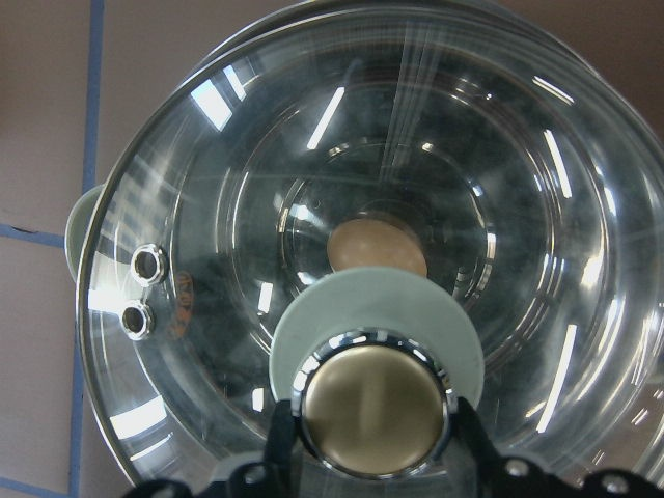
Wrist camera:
(1) Please compare the spot at <514, 253> and the spot at <42, 336> and say which is nearer to the camera.
Solution: the spot at <514, 253>
(2) What's the z-distance of the spot at <231, 462> from the camera (centimetres)?
Solution: 22.4 cm
(3) Taking depth into account, what's the distance between the spot at <514, 253> and the spot at <80, 67> (centimetres)?
Solution: 32.5 cm
(4) I want to know how far the spot at <80, 67> is from the camera. Report lengths in centimetres.
Solution: 34.6 cm
(5) What is the Euclidean distance between the spot at <459, 125> and the spot at <231, 462> (centimetres)?
Solution: 20.2 cm
(6) How far apart, point to point, are the spot at <83, 282> and the spot at <98, 191> (centimetres)?
Solution: 5.3 cm
(7) As seen in the photo, which lies farther from the camera: the spot at <83, 282> or the spot at <98, 191>?
Solution: the spot at <98, 191>
